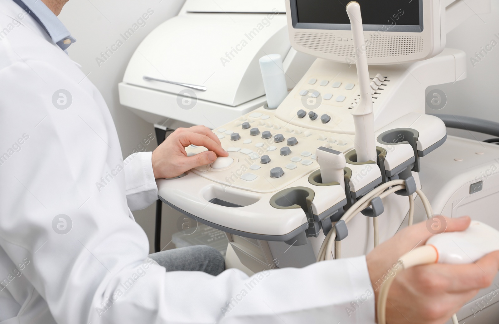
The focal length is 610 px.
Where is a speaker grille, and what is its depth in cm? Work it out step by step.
Pixel: (372, 49)
Edge pixels: (294, 41), (423, 47)
Span in the image = √((423 - 294)² + (47 - 41)²) = 129 px
Actual span ≈ 33.0 cm
Distance = focal length · actual span / span in the image = 610 · 33.0 / 129 = 156.0 cm
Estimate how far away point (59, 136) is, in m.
1.105
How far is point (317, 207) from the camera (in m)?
1.291
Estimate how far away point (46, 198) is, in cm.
109.2
